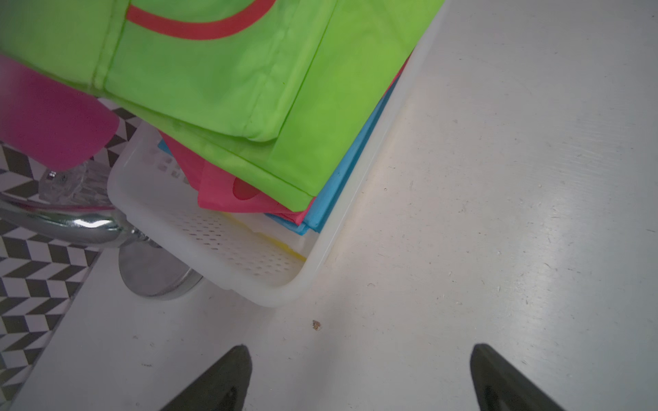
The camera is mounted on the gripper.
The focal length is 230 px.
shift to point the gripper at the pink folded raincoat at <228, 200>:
Left: 88 millimetres, then up: 11 millimetres
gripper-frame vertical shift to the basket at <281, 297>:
Down: 49 millimetres
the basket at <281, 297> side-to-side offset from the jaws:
Left: 44 millimetres
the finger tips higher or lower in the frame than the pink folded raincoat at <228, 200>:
Lower
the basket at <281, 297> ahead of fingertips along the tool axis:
68 millimetres
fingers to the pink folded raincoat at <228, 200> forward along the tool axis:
106 millimetres
